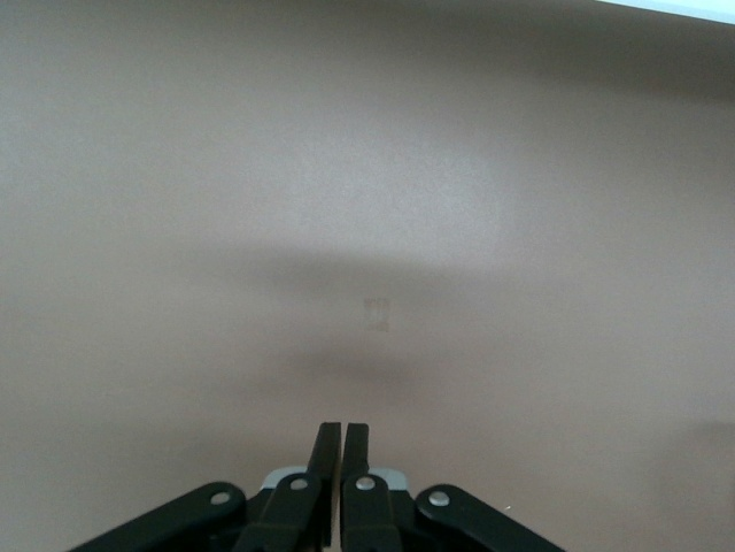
Point (145, 301) appears at a camera distance of 15 in.
Point (649, 54) lies at roughly 14 in from the camera.
The distance of point (598, 488) from point (262, 154) is about 17 in.
Relative to the camera, point (353, 274) sits at a depth of 15 in.
The z-distance from the camera to point (690, 505) is 16 in.
The actual distance between point (455, 208) and point (145, 301) is close to 11 in.
